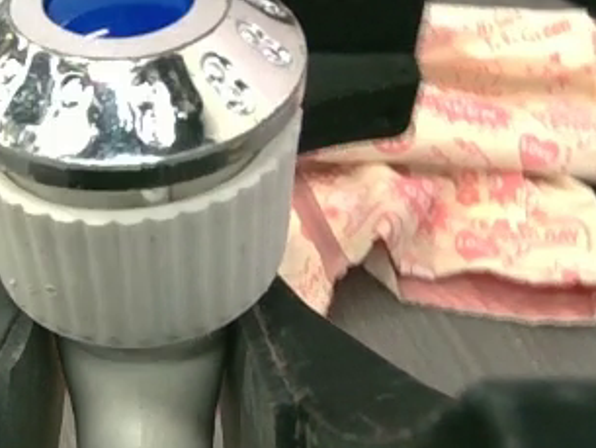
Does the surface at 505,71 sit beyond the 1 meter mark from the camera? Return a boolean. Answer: False
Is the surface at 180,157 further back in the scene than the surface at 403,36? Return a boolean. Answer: False
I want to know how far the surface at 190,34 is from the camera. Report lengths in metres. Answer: 0.079
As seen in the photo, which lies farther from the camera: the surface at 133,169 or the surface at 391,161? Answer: surface at 391,161
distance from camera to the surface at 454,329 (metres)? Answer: 0.532
